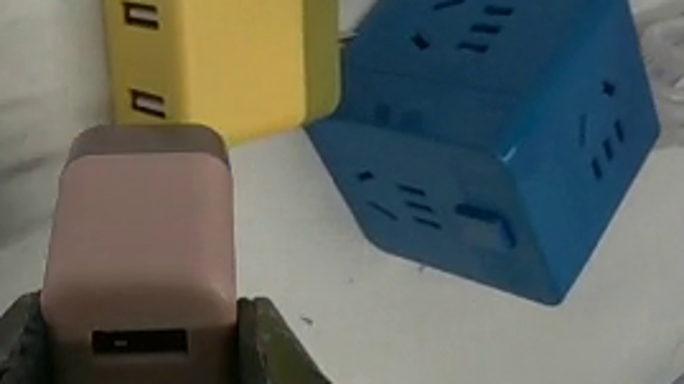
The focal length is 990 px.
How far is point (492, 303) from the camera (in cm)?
33.6
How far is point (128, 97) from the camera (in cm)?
20.1
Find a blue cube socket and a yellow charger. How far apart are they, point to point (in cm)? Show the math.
Blue cube socket: at (486, 143), depth ~ 21.1 cm
Yellow charger: at (222, 21), depth ~ 19.1 cm
Offset in the image plane ~ 6.1 cm
Depth offset = 21.1 - 19.1 = 2.0 cm
Straight-line distance = sqrt(offset in the image plane**2 + depth offset**2) = sqrt(6.1**2 + 2.0**2) = 6.4 cm
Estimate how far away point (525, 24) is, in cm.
22.9
